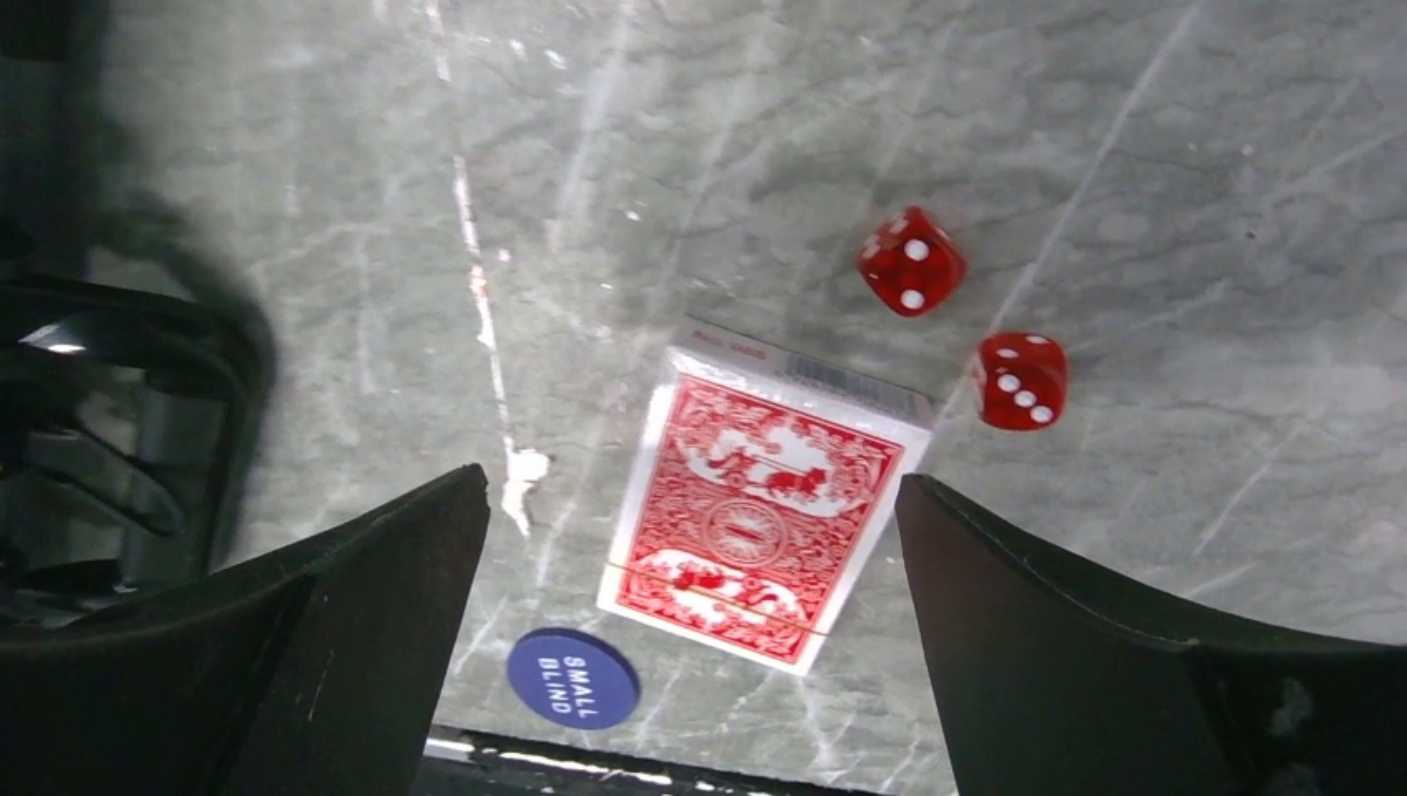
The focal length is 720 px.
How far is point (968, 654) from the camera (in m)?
0.11
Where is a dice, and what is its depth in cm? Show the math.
Location: (911, 264)
Endpoints: (879, 229), (943, 299)
Size in pixels = √((943 - 879)² + (299 - 229)²) = 95 px
Actual size ≈ 2.0 cm
Depth = focal length × actual size / size in pixels = 720 × 2.0 / 95 = 15.2 cm
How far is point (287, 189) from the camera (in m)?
0.19
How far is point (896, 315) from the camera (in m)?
0.17
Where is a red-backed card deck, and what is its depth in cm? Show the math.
Location: (783, 440)
Endpoints: (636, 460), (877, 540)
Size in pixels = √((877 - 636)² + (540 - 460)²) = 254 px
Actual size ≈ 6.4 cm
Depth = focal length × actual size / size in pixels = 720 × 6.4 / 254 = 18.1 cm
